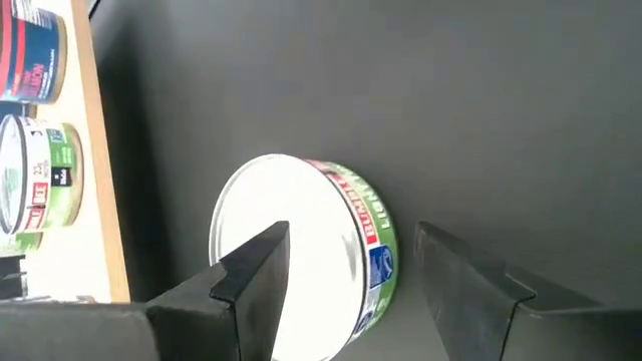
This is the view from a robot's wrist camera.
To point right at the green-labelled tin at (41, 148), I need to shift 7.9 inches to the left and 0.1 inches up.
To be level with the green-labelled tin at (41, 148), the gripper must still advance 4.5 inches.
